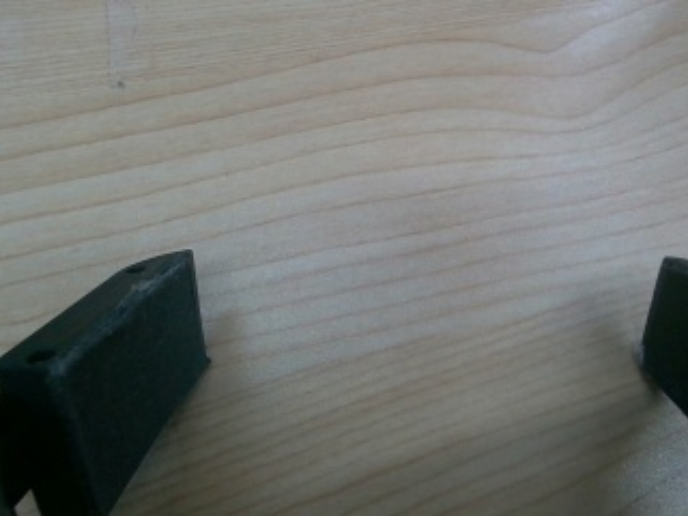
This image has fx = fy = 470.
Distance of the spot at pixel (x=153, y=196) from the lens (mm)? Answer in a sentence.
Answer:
The depth of the spot at pixel (x=153, y=196) is 119 mm.
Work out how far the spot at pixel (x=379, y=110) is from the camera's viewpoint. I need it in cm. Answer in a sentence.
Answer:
The distance from the camera to the spot at pixel (x=379, y=110) is 12.6 cm.
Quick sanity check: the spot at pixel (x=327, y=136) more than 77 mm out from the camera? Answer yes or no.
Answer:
yes
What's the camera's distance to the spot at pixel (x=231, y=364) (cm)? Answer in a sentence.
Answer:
Looking through the camera, the spot at pixel (x=231, y=364) is about 10.0 cm away.
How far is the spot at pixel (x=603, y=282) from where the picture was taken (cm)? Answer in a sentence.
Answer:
Seen from the camera, the spot at pixel (x=603, y=282) lies at a depth of 10.2 cm.
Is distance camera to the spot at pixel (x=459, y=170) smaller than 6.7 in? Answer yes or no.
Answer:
yes
